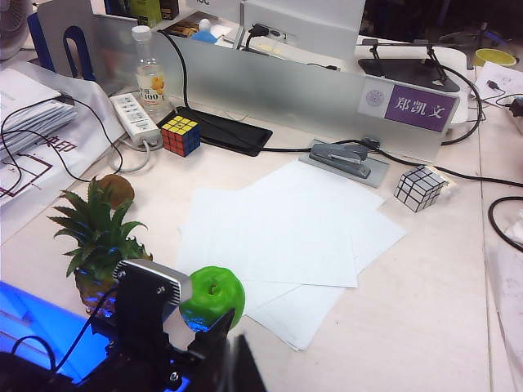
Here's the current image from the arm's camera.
Q1. Suppose the frame gets spun around a half turn. Would the grey stapler then be to the right or left of the pineapple?
A1. Left.

Q2. Which direction, right or left in the image, do you nudge the pineapple to move it nearer the paper sheets?
A2. Right.

Q3. Which side of the silver cube at (x=419, y=188), left or right, should a spoon go if it must sit between the silver cube at (x=419, y=188) and the paper sheets in the picture?
A3. Left.

Q4. Which would a tape measure from the camera show a smaller reading for, the pineapple or the grey stapler?
A4. The pineapple.

Q5. Were both items moved onto the same ray from the camera without changing their distances, which would be the occluded one, the pineapple or the grey stapler?
A5. The grey stapler.

Q6. The arm sets a ruler down so it separates the silver cube at (x=419, y=188) from the apple. Which side of the ruler is the silver cube at (x=419, y=188) on in the image, right or left?
A6. Right.

